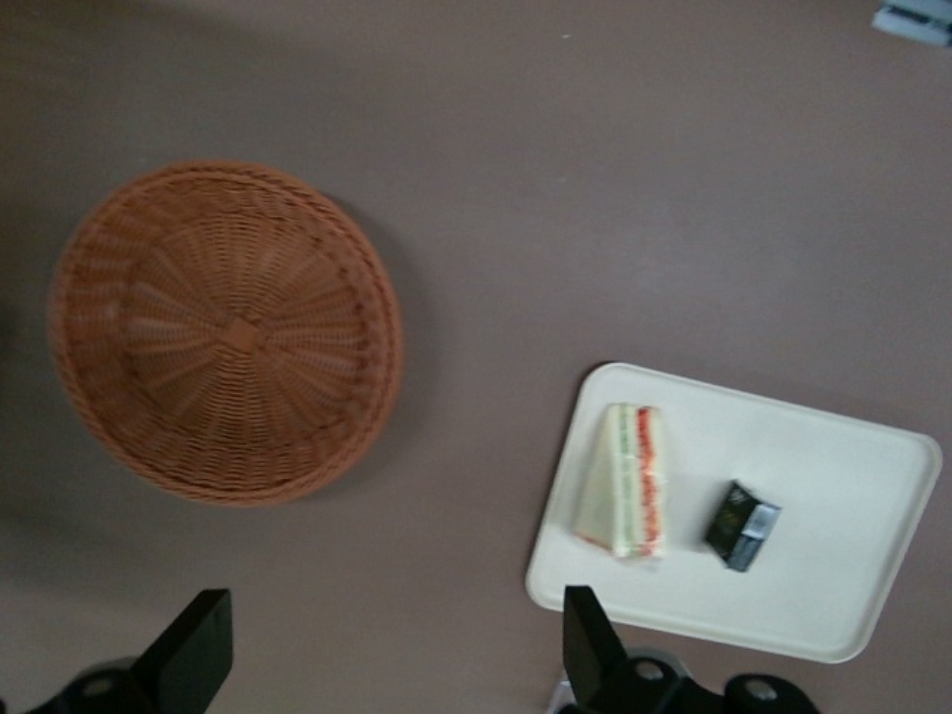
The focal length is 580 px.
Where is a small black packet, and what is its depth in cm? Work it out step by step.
Position in the image: (741, 525)
Opposite edges: (722, 559), (756, 498)
Size in pixels = √((756 − 722)² + (559 − 498)²) = 70 px
Actual size ≈ 6.8 cm
Distance from the camera = focal length × actual size / size in pixels = 580 × 6.8 / 70 = 56.3 cm
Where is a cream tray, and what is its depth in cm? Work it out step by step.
Position in the image: (833, 588)
Opposite edges: (553, 478), (902, 561)
Size in pixels = √((902 − 553)² + (561 − 478)²) = 359 px
Actual size ≈ 38.4 cm
Distance from the camera = focal length × actual size / size in pixels = 580 × 38.4 / 359 = 62.0 cm
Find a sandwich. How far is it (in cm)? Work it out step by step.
Position in the image: (632, 479)
Opposite edges: (618, 403), (618, 557)
Size in pixels = 557 − 403 = 154 px
Actual size ≈ 14.6 cm
Distance from the camera = focal length × actual size / size in pixels = 580 × 14.6 / 154 = 55.0 cm
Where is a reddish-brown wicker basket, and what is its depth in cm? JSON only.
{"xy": [225, 326], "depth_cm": 52.4}
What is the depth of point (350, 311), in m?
0.521
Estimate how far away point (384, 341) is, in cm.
48.9
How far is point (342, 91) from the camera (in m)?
0.502
